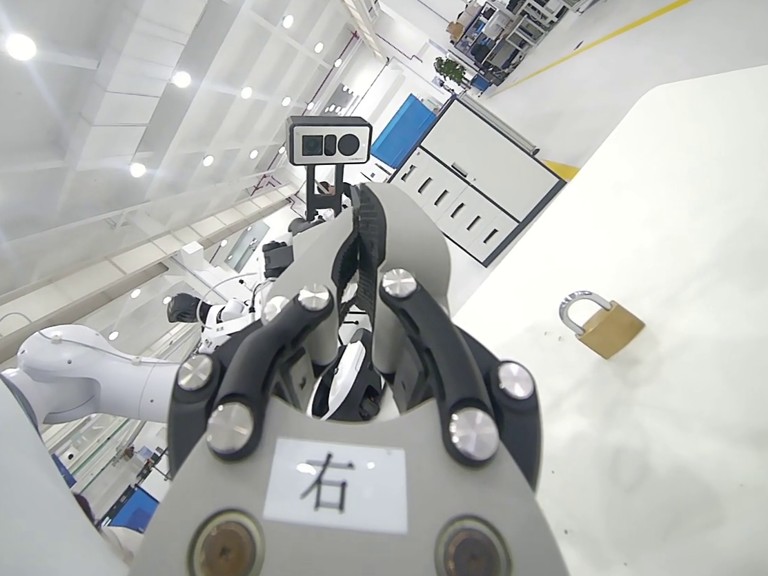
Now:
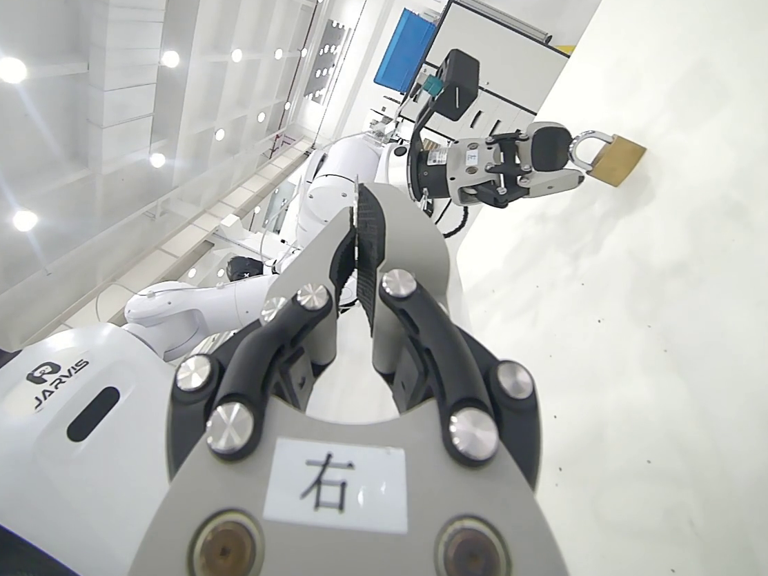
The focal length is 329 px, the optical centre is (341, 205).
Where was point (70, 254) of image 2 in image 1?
[13, 242]
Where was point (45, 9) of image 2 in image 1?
[72, 0]
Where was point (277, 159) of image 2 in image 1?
[258, 198]
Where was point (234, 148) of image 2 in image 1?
[219, 177]
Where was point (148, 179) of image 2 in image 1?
[122, 185]
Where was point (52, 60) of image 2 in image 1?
[62, 48]
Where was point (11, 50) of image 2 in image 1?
[27, 29]
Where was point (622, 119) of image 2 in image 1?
[618, 278]
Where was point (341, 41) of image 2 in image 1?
[347, 104]
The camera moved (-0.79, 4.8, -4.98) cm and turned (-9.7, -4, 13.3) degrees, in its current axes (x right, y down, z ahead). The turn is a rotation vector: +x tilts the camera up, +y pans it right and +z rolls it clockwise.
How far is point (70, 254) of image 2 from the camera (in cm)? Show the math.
Same point in image 1: (13, 242)
Lens distortion: too large to triangulate
Estimated depth ≈ 356.2 cm
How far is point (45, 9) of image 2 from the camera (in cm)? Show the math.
Same point in image 1: (72, 0)
Lens distortion: too large to triangulate
Estimated depth ≈ 240.4 cm
